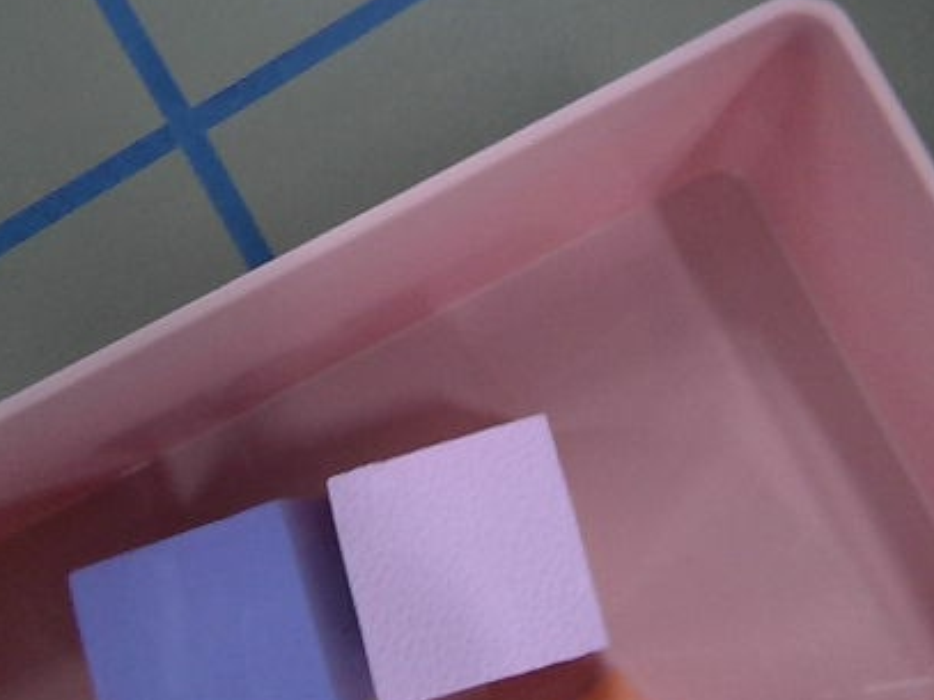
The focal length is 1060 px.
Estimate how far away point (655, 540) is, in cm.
33.4
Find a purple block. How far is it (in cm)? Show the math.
Location: (457, 533)
Endpoints: (430, 448), (496, 678)
Span in pixels = √((496 - 430)² + (678 - 448)²) = 239 px
Physical span ≈ 6.1 cm
Depth = focal length × physical span / span in pixels = 1060 × 6.1 / 239 = 27.1 cm
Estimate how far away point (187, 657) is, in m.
0.280
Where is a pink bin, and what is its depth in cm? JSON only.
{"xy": [896, 604], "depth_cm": 32.6}
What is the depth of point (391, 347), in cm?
34.9
